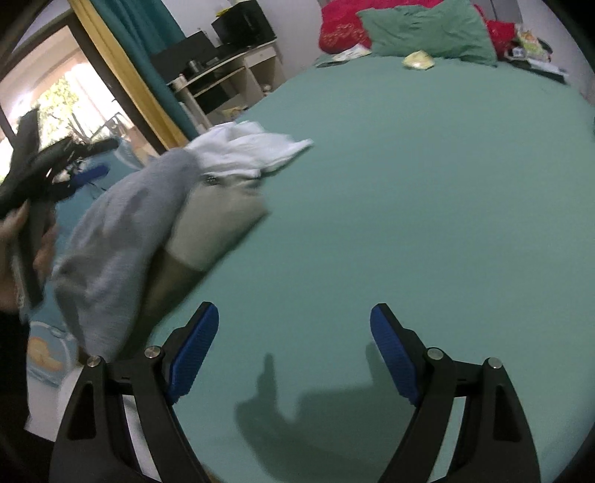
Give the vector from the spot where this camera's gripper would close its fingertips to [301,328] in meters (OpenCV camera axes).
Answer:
(0.002, 0.024, 0.032)

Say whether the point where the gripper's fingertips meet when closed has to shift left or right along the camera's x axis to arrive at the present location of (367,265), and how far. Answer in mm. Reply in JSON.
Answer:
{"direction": "right", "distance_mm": 53}

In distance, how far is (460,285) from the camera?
131 mm

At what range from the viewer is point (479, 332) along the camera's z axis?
0.351ft

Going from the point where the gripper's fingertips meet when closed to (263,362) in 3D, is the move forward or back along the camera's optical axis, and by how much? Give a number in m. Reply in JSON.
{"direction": "forward", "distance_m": 0.024}

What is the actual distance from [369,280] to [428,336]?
2.41 inches

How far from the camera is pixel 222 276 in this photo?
225mm

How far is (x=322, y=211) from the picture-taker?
0.734ft

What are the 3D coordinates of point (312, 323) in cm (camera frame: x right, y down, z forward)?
(1.1, 5.6, 16.0)

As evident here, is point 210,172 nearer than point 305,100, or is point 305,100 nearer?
point 210,172

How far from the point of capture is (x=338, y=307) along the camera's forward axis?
0.16 meters

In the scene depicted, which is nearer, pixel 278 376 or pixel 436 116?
pixel 278 376

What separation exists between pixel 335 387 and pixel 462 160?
0.845 feet

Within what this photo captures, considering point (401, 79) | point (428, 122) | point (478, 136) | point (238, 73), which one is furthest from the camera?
point (238, 73)

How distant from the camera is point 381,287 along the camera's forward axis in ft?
0.51

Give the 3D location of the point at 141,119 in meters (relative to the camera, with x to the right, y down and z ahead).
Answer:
(-1.008, -0.831, 1.050)

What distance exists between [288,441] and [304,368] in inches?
2.20

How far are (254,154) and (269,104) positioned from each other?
415 mm

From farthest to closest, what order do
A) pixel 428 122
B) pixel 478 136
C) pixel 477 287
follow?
1. pixel 428 122
2. pixel 478 136
3. pixel 477 287

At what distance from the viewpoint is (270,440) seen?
0.11 meters

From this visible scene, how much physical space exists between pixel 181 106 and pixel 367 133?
135.1 cm

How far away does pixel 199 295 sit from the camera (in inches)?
8.90

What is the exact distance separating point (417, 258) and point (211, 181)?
0.26m

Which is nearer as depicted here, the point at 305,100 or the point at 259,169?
the point at 259,169

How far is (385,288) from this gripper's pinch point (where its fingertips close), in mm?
67

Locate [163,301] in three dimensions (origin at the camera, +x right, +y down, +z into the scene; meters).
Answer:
(-0.157, 0.064, 0.231)

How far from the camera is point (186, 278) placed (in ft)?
0.79
